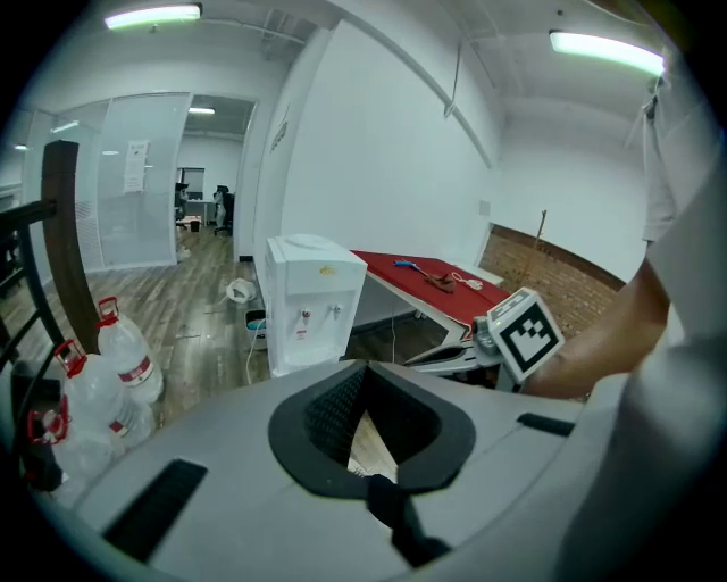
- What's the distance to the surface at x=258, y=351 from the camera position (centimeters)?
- 102.9 cm.
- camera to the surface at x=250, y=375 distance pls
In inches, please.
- Looks like 33.8 in.
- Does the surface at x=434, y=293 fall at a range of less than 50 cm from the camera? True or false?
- false
